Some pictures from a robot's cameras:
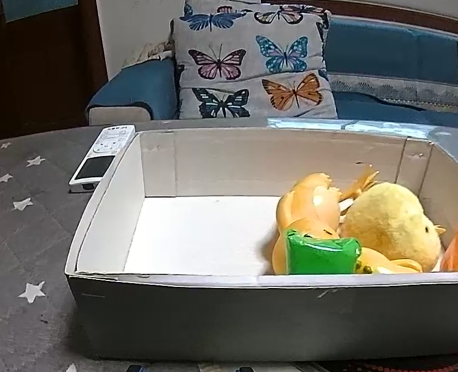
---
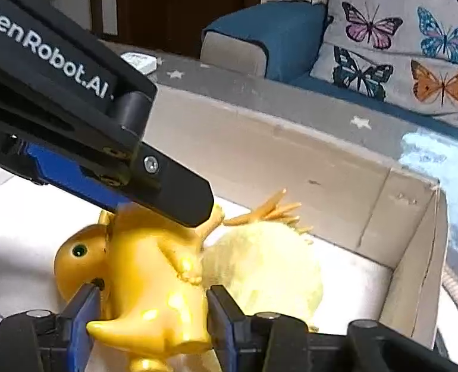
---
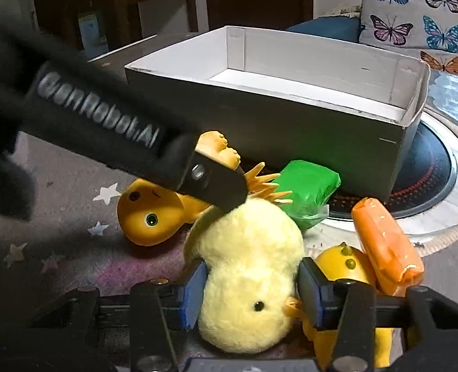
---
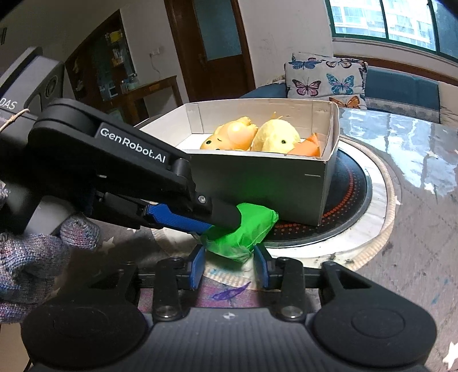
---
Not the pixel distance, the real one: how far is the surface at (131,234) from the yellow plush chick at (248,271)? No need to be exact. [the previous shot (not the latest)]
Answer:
0.09 m
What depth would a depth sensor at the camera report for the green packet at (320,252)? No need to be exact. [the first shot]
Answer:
Somewhere near 0.21 m.
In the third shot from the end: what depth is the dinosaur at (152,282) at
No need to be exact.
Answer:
About 0.13 m from the camera.
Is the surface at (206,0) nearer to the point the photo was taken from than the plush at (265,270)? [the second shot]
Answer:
No.
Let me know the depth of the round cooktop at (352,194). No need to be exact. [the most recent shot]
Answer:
Estimated at 0.21 m.
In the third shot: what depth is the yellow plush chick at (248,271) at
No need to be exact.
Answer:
Approximately 0.13 m.
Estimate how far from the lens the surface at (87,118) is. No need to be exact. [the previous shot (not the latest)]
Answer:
I'd estimate 0.07 m.
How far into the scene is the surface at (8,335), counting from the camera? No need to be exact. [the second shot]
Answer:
0.08 m or so.
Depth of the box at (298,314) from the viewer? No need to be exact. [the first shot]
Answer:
That's 0.19 m.
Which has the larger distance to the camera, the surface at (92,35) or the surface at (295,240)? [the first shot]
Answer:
Looks like the surface at (92,35).
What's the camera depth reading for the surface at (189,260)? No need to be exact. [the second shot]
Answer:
Its depth is about 0.14 m.
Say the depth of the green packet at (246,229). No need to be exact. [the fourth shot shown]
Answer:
The green packet at (246,229) sits about 0.16 m away.
